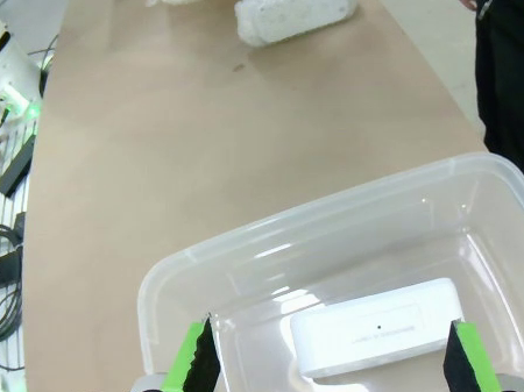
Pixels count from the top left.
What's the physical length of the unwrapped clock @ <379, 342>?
131 mm.
